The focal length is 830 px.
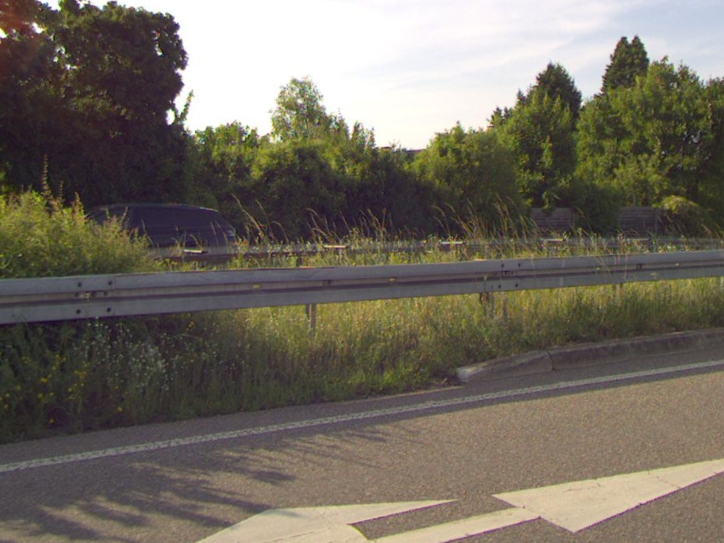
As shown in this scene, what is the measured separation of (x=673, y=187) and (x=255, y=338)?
41.3 m

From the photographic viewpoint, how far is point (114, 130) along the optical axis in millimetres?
25948

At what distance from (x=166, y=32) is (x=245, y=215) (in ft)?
57.5

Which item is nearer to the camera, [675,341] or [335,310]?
[335,310]

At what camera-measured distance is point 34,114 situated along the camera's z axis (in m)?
22.8

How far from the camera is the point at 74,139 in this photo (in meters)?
24.5

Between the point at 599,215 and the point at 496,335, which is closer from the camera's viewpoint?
the point at 496,335

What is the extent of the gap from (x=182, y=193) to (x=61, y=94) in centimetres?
510

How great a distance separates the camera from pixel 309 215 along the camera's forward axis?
28.8 metres

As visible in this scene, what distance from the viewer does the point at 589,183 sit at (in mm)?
38702

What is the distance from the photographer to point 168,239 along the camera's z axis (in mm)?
9801

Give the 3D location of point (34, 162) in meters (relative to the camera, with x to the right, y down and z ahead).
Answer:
(-9.72, -3.09, 23.75)

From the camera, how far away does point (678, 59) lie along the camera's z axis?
4740 centimetres

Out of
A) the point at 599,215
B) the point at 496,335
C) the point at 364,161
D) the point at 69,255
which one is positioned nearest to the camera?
the point at 69,255

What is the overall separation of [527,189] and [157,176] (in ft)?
70.9

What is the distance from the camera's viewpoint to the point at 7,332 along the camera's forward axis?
5.59 metres

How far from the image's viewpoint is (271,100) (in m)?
40.4

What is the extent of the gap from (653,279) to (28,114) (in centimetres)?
1913

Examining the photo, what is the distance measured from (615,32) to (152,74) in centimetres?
6070

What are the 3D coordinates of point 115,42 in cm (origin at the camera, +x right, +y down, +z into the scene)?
(-741, -661, 2404)

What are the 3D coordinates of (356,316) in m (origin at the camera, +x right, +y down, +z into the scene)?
(-0.06, 0.38, 7.49)

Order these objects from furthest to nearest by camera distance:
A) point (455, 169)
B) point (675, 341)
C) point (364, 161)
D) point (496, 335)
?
1. point (455, 169)
2. point (364, 161)
3. point (675, 341)
4. point (496, 335)

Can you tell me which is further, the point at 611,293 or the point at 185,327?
the point at 611,293
